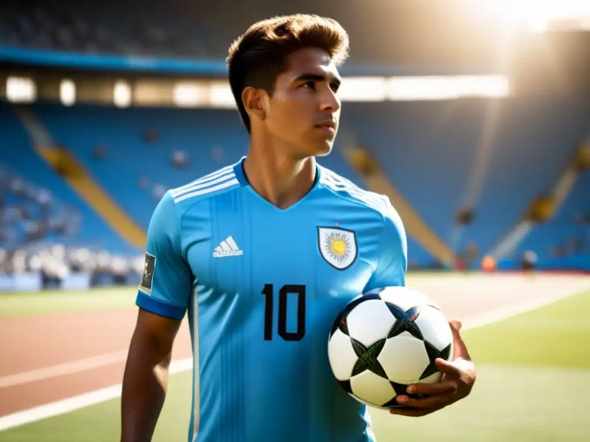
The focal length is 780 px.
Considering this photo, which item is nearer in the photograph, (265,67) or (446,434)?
(265,67)

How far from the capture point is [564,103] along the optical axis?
40562 millimetres

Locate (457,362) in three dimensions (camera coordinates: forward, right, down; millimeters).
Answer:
(2551, 534, 466)

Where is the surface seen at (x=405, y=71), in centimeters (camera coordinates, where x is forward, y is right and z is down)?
(3934, 561, -756)

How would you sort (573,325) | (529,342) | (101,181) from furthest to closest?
1. (101,181)
2. (573,325)
3. (529,342)

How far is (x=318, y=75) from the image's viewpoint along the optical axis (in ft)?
8.75

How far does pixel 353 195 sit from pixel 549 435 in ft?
12.2

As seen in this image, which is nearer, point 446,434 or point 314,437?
point 314,437

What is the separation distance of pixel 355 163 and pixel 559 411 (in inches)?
1326

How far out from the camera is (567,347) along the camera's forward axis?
35.6 feet

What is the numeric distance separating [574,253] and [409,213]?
328 inches

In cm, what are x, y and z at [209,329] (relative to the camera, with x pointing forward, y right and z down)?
(260, -29, 36)

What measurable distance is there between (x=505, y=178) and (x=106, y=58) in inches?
794

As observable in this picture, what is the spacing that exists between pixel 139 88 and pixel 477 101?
17465 millimetres

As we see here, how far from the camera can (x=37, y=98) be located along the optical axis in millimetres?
36562

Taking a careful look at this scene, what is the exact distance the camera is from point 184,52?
36031 mm

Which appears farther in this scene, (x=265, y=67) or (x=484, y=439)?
(x=484, y=439)

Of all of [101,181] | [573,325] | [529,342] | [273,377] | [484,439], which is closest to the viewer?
[273,377]

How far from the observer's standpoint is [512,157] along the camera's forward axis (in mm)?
39531

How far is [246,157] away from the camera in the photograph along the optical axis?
2.92 m

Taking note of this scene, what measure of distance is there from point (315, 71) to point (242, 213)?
552 millimetres

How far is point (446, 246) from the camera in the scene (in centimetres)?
3847

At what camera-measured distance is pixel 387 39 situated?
38750 millimetres
